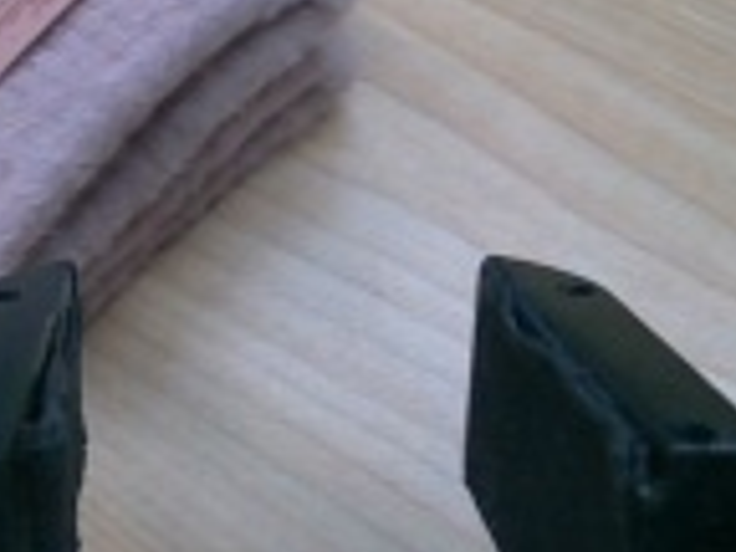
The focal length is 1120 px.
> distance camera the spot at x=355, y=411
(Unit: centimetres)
roughly 15.5cm
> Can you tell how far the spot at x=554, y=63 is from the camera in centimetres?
roughly 18.7cm
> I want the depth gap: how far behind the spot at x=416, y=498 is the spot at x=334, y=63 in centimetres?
roughly 2.9cm
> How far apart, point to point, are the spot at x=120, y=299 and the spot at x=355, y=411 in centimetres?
roughly 3.7cm
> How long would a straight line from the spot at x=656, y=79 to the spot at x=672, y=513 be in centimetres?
roughly 12.6cm
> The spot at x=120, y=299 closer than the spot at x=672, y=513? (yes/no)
no
